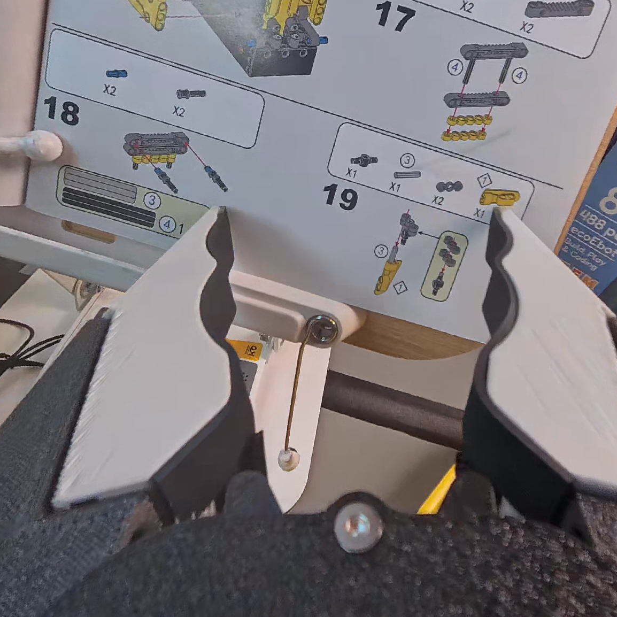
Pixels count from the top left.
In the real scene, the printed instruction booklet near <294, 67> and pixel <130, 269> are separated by 8.6 cm, point to point.
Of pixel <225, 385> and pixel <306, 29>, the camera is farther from pixel <306, 29>.
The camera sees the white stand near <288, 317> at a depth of 15.2 cm.
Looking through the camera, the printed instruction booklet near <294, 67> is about 13.1 cm away.
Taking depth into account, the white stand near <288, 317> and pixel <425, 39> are 10.2 cm apart.
